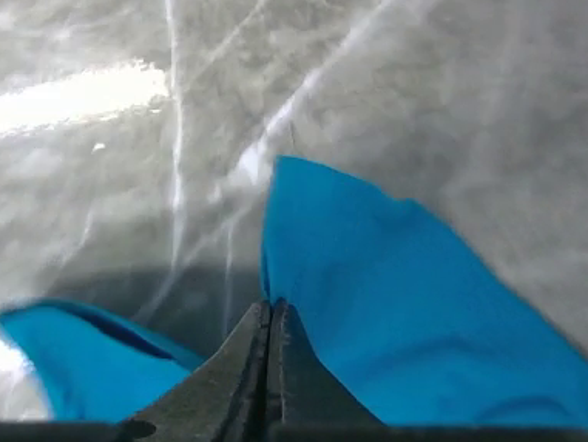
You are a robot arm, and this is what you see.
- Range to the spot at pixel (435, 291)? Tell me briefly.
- In camera coordinates, the spot at pixel (435, 291) has a depth of 22.6 centimeters.
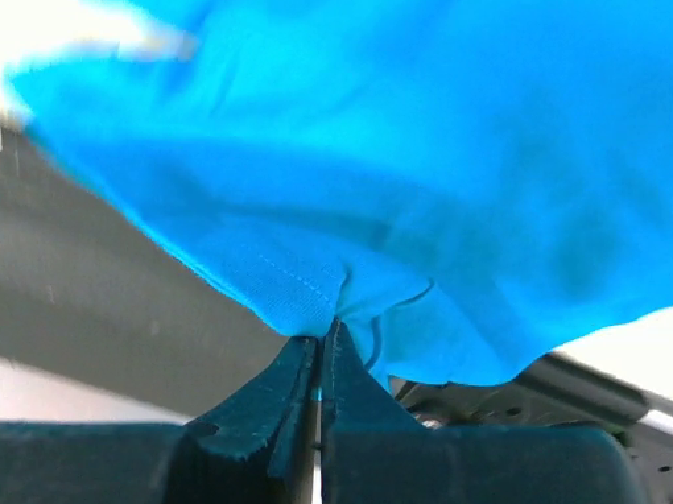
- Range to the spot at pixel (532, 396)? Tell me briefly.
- In camera coordinates, the spot at pixel (532, 396) has a depth of 23.7 centimeters.
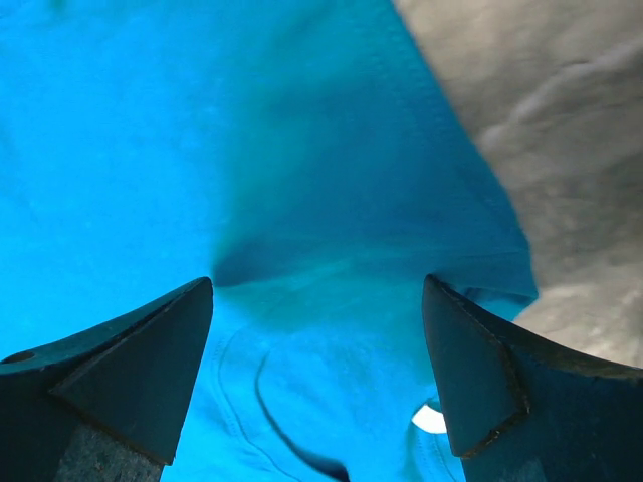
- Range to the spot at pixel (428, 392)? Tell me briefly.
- In camera coordinates, the spot at pixel (428, 392) has a depth of 18.2 centimeters.
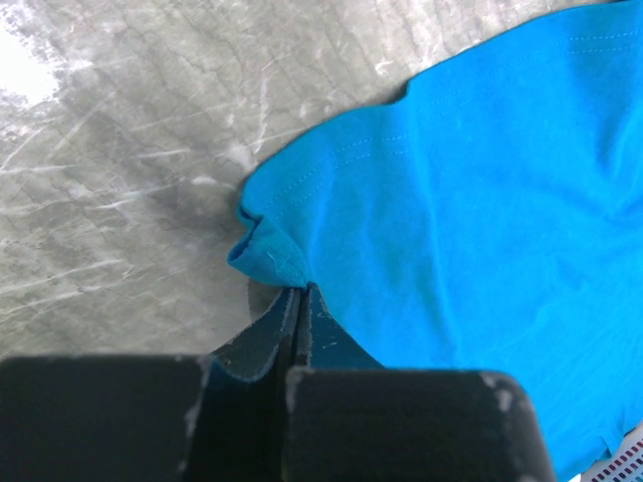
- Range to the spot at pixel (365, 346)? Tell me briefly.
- In camera coordinates, the spot at pixel (365, 346) has a depth of 21.7 centimeters.
